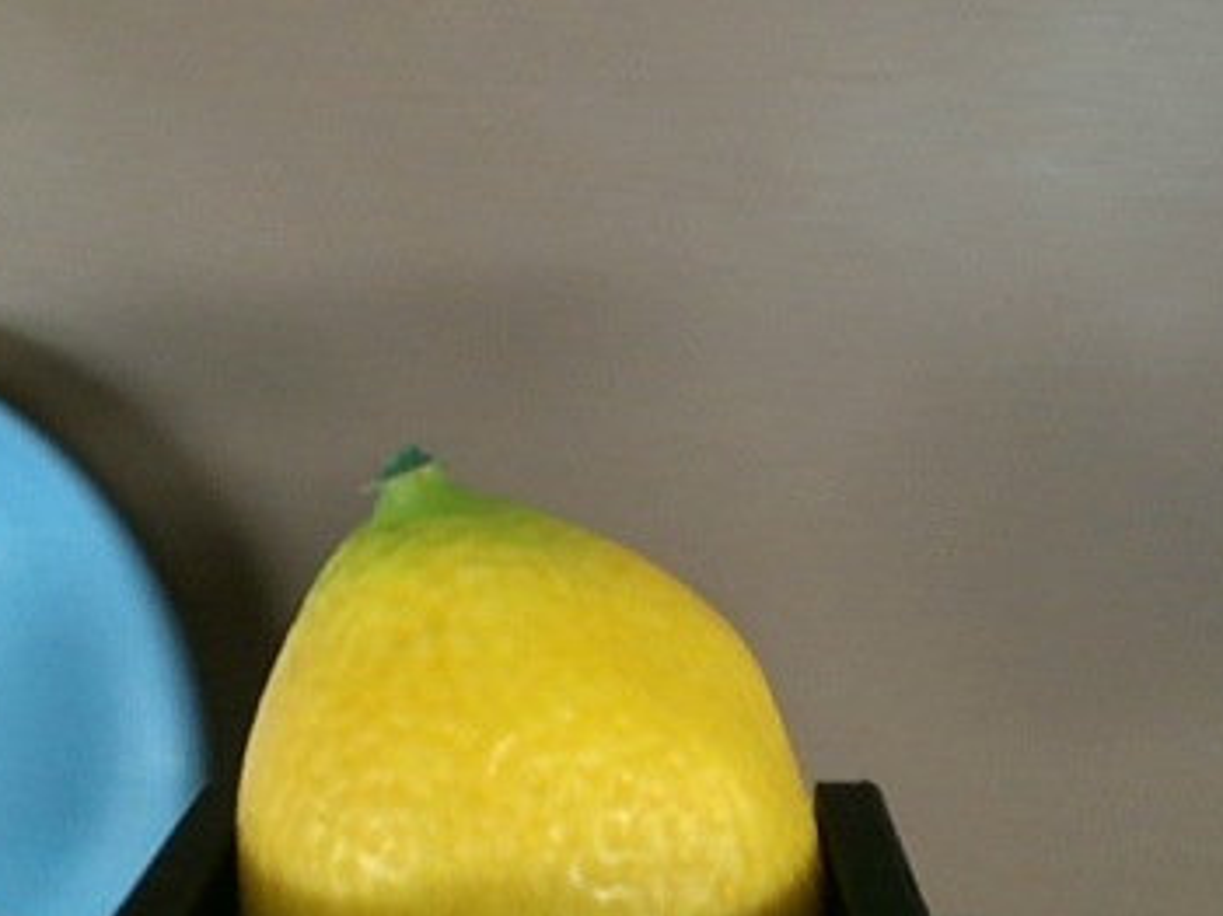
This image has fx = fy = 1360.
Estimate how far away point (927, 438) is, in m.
0.305
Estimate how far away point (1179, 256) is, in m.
0.301
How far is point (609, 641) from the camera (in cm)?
13.5
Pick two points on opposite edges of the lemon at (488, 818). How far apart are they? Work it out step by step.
True span: about 5.7 cm
Edge pixels: (239, 818), (812, 818)
Apparent span = 812 - 239 = 573 px
